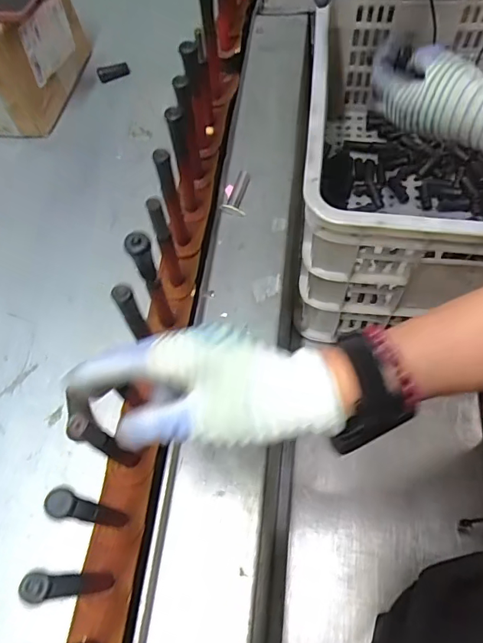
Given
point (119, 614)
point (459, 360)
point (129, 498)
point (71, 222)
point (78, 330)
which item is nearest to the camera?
point (459, 360)

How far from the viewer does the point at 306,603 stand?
0.56 meters

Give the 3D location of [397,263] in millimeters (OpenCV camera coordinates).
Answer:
(177, -66, 532)

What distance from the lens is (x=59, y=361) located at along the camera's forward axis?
1.738 ft

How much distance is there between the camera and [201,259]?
22.32 inches

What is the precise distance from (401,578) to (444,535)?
80 mm

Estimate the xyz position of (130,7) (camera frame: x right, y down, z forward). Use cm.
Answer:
(-23.6, -66.7, 100.0)

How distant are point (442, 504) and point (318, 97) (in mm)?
539

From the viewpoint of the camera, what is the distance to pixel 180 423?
0.31 meters

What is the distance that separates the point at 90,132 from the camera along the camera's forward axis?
27.69 inches

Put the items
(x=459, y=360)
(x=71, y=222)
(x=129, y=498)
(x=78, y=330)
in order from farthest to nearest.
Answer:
(x=71, y=222) → (x=78, y=330) → (x=129, y=498) → (x=459, y=360)

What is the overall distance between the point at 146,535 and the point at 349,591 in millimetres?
283

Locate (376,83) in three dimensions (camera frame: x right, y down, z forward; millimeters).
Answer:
(136, -241, 476)

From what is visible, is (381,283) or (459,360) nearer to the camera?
(459,360)

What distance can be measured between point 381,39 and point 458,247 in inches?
20.76

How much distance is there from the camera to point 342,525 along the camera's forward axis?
0.60 m

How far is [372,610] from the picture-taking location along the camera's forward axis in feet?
1.81

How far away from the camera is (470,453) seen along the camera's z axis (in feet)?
2.14

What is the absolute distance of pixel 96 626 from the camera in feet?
1.27

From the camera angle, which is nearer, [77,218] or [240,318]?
[240,318]

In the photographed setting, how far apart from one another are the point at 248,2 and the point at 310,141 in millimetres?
489

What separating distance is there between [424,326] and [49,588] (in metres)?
0.29

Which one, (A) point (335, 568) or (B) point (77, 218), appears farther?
(B) point (77, 218)
